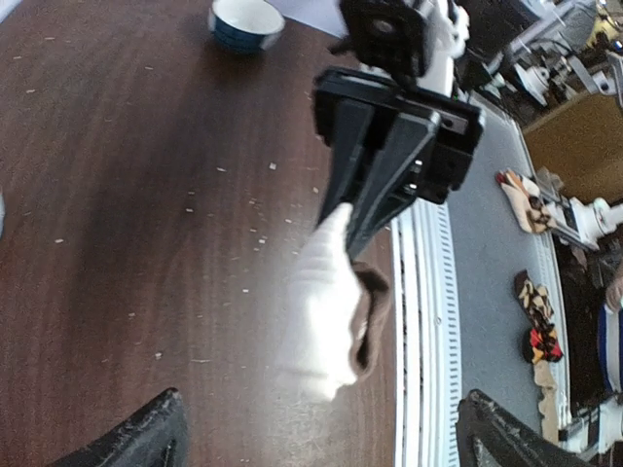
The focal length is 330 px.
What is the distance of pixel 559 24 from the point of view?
0.480m

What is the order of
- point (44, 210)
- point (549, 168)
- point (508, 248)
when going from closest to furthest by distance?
1. point (44, 210)
2. point (508, 248)
3. point (549, 168)

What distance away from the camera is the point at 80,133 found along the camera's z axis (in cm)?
30.6

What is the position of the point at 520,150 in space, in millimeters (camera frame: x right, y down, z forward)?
(584, -273, 810)

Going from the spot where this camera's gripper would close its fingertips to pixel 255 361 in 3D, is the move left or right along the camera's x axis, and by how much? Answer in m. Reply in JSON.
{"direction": "left", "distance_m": 0.069}

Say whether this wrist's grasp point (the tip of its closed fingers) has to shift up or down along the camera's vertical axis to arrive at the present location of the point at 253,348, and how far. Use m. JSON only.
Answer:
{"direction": "down", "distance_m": 0.058}

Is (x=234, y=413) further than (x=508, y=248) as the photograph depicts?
No

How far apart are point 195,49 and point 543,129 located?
9.735ft

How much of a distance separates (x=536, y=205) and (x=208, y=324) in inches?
29.62

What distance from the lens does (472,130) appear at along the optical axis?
0.160 meters

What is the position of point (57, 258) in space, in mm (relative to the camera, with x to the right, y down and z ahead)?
(-269, 15, 262)

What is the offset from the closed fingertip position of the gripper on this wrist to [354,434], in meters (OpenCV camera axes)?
(0.041, 0.176, 0.254)

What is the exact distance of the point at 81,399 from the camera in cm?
23.3

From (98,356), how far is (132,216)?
5.94 inches

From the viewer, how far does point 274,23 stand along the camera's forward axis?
436 millimetres

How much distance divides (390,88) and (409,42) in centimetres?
5.5

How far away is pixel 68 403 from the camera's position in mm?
225

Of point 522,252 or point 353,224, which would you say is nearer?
point 353,224

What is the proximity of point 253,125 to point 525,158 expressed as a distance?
0.797m

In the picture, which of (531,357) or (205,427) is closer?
(205,427)

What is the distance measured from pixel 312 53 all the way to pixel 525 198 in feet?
1.832

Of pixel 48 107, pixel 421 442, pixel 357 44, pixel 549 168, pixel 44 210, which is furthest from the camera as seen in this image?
pixel 549 168

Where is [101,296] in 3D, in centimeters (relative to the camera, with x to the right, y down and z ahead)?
(-21.8, 5.3, 27.5)

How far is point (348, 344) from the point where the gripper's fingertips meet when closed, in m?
0.040

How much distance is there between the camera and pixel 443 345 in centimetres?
44.4

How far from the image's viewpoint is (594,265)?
223.4cm

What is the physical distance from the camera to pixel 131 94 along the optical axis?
35.0cm
